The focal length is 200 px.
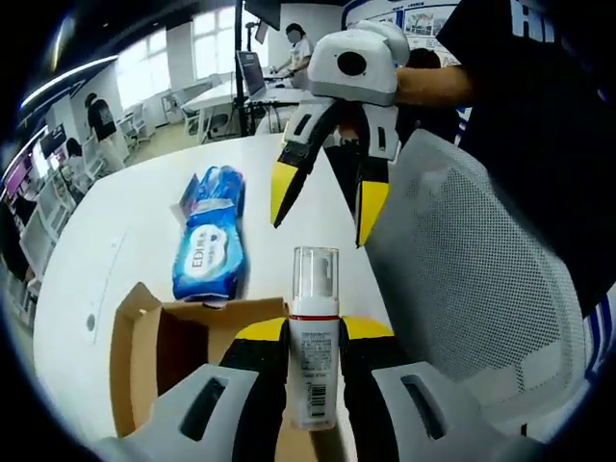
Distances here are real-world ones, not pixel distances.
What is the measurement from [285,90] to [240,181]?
727mm

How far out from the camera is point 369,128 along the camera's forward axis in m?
0.15

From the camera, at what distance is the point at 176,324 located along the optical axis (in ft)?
0.61

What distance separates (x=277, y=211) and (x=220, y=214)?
0.25m

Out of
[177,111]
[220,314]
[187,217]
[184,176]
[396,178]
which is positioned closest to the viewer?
[220,314]

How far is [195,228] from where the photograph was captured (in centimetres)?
33.1

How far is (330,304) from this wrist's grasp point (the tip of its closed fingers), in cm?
2.2

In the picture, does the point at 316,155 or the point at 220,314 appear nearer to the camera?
the point at 316,155

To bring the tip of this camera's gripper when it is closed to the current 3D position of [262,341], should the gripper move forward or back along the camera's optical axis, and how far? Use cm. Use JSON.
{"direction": "back", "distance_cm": 4.4}

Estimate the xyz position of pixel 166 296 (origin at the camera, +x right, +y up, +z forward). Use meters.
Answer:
(-0.257, -0.118, 0.267)

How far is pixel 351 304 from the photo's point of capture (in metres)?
0.28

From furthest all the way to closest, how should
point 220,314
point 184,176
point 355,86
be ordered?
point 184,176, point 220,314, point 355,86

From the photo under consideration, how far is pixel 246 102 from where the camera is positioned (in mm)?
704

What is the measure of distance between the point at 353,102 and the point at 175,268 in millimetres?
333

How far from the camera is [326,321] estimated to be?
0.10 meters

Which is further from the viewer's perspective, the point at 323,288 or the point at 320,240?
the point at 320,240

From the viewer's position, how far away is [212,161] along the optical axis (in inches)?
22.10

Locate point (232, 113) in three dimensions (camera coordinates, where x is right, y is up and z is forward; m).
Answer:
(-0.973, 1.360, 1.980)

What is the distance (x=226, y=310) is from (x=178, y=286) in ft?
0.39

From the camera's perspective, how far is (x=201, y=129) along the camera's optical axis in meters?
1.75

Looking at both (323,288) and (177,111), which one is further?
(177,111)

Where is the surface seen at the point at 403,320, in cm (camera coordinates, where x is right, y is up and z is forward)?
(14.2, -14.7, 28.1)

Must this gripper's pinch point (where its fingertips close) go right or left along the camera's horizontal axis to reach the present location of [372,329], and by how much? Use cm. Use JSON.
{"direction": "right", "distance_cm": 3.1}

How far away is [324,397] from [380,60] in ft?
0.74

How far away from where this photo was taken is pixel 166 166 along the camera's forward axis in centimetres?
56.3

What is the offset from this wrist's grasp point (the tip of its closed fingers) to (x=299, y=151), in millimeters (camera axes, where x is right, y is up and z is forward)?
(-9, 111, 27)

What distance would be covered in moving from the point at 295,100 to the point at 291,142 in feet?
2.37
